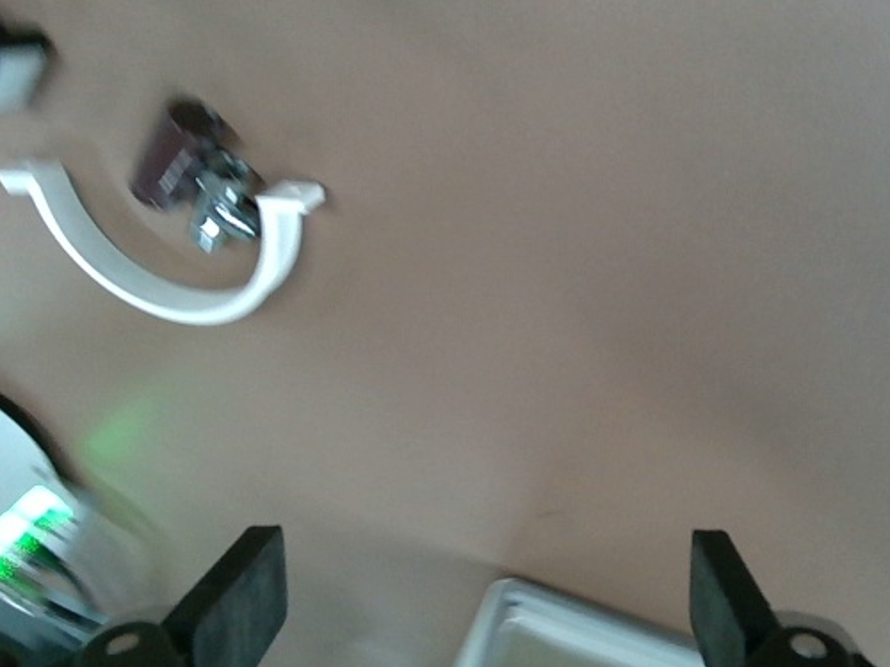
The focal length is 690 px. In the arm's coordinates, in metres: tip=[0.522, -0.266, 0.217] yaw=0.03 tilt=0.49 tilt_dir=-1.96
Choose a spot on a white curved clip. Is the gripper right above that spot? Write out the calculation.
White curved clip: pixel (36, 178)
Spot straight below the gripper: (599, 205)
Gap right in the picture ≈ -0.328 m
Gap up in the picture ≈ 0.005 m
Picture right, in the arm's axes = (cos(yaw), sin(yaw)) = (cos(0.03), sin(0.03)) = (1.000, 0.030)
Picture up, in the arm's axes = (-sin(yaw), cos(yaw)) = (-0.030, 1.000)
Move = gap right × picture right + gap up × picture up = -0.328 × (1.000, 0.030) + 0.005 × (-0.030, 1.000) = (-0.328, -0.005) m
Goal = tip + move = (0.522, -0.266) + (-0.328, -0.005) = (0.194, -0.271) m
Distance to move = √((-0.328)² + (-0.005)²) = 0.328 m
Lined up (within 0.02 m)? 0.328 ≥ 0.02, so no
